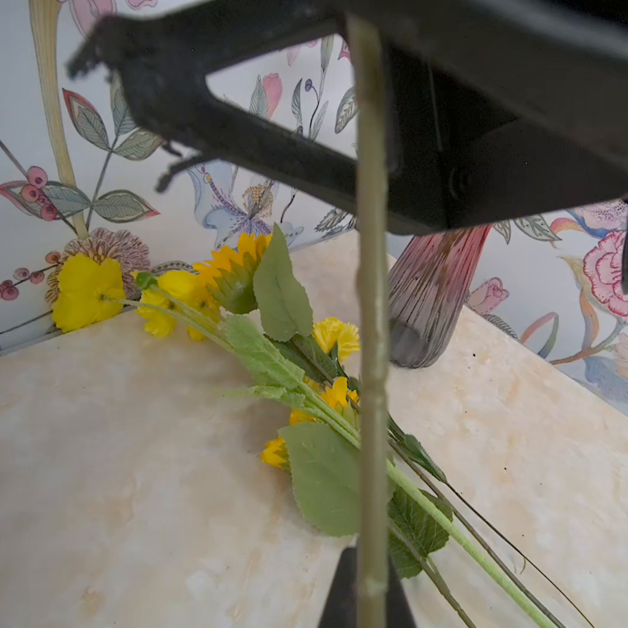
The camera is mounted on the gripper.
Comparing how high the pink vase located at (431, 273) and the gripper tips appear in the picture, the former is higher.
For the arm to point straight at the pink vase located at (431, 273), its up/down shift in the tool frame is 3.8 centimetres down.
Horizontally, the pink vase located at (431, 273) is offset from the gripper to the right.
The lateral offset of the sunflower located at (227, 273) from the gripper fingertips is 11.7 centimetres to the left.
